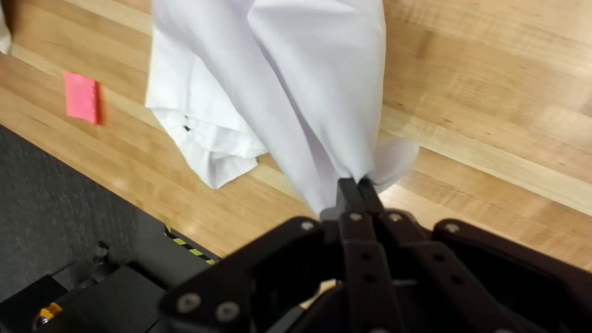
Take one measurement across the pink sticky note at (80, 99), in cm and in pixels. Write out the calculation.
True size ~ 7.2 cm
Edges: (79, 75), (82, 118)
Apparent size = sqrt((82 - 79)**2 + (118 - 75)**2) = 43 px
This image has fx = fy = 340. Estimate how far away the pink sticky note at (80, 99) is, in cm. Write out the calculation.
Distance from the camera = focal length * true size / apparent size = 340 * 7.2 / 43 = 56.9 cm
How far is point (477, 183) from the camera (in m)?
0.35
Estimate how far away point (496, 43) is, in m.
0.30
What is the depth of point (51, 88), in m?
0.59
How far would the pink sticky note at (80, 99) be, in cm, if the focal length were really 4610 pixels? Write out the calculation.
Distance from the camera = focal length * true size / apparent size = 4610 * 7.2 / 43 = 771.9 cm
